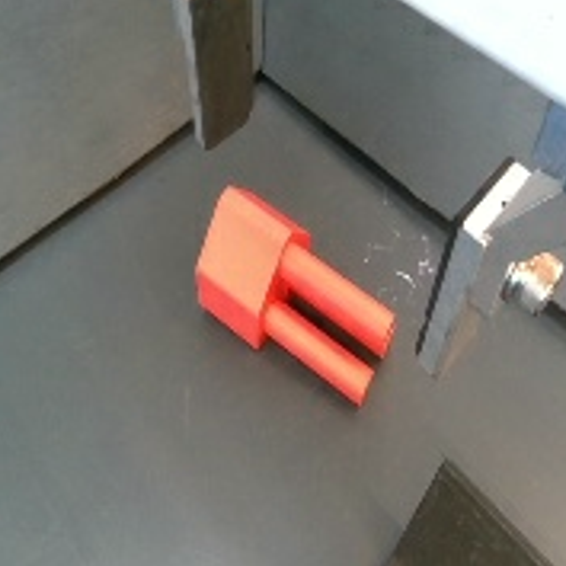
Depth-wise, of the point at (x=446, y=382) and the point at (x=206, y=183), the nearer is the point at (x=446, y=382).
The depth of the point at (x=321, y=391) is 265 mm.
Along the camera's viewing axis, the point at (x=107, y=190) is 342 mm out.
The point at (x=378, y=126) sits 343 mm from the camera.
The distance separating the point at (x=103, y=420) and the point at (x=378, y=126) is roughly 223 mm.
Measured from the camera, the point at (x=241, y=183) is 345 mm away.
